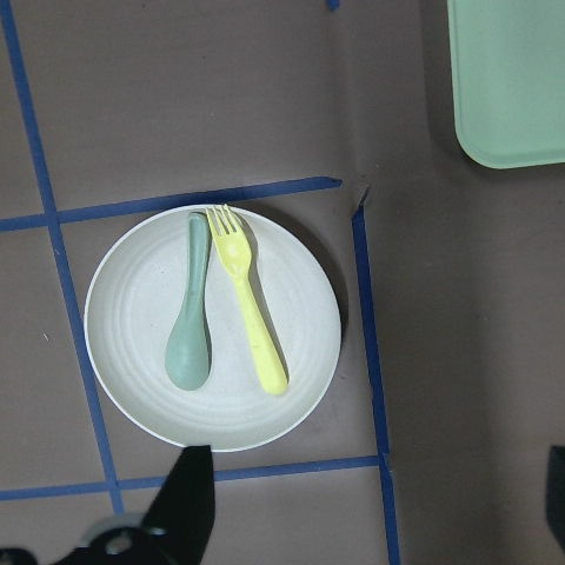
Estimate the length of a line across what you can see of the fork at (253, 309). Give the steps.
True size ≈ 15.8 cm
Endpoints: (219, 206), (282, 394)
Size in the image = √((282 − 219)² + (394 − 206)²) = 198 px
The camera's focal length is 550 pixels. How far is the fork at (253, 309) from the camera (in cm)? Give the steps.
Depth = focal length × true size / size in the image = 550 × 15.8 / 198 = 43.9 cm
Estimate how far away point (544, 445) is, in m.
0.467
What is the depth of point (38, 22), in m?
0.402
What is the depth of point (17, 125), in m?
0.420
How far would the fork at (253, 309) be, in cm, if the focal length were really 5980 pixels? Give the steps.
Depth = focal length × true size / size in the image = 5980 × 15.8 / 198 = 477.2 cm
